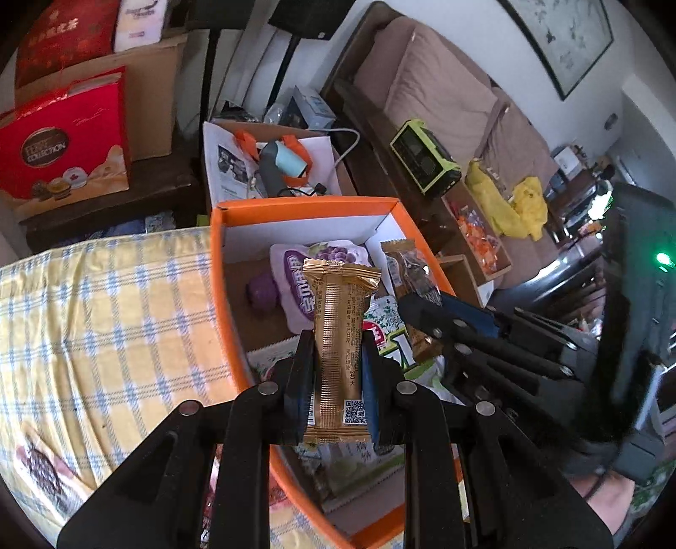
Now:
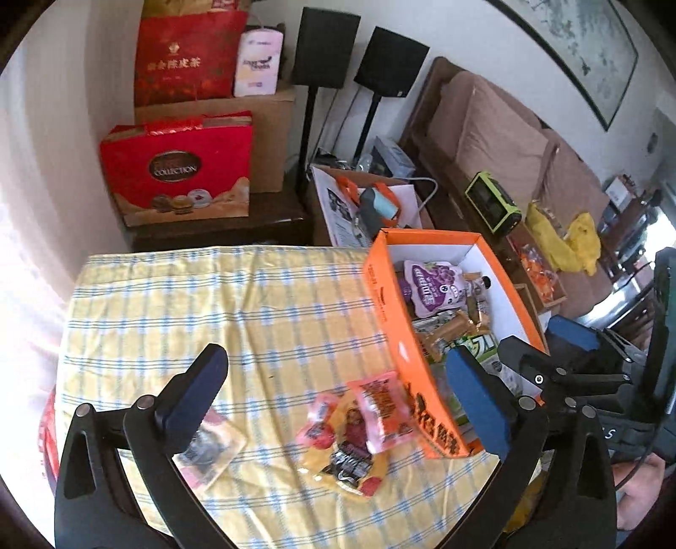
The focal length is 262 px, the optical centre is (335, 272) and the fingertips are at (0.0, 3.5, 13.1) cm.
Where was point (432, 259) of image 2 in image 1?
[322, 238]
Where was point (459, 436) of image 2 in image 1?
[329, 530]
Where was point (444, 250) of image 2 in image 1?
[341, 224]
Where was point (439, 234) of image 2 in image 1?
[332, 202]
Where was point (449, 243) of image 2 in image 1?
[349, 215]
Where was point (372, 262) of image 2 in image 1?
[212, 253]
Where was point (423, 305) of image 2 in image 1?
[300, 313]
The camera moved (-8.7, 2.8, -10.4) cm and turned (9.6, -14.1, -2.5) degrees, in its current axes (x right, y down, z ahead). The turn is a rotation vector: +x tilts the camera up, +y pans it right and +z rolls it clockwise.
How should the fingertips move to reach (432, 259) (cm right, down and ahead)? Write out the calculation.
In image 1: (322, 238)
Lens distortion: too large to triangulate
Estimated depth ≈ 34.2 cm
Right of the camera ≈ 13.3 cm
Down from the camera ≈ -1.9 cm
From the fingertips = (right, down, depth) − fingertips = (13.3, -1.9, 34.2) − (0.0, 3.5, 13.1) = (13.3, -5.4, 21.1) cm
Would closing now pinch that exact spot? no
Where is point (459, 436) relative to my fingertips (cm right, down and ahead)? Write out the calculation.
In image 1: (329, 530)
Lens distortion: too large to triangulate
Estimated depth ≈ 16.0 cm
Right of the camera ≈ 9.8 cm
Down from the camera ≈ 13.0 cm
From the fingertips = (right, down, depth) − fingertips = (9.8, 13.0, 16.0) − (0.0, 3.5, 13.1) = (9.8, 9.5, 2.9) cm
Would closing now pinch that exact spot? no
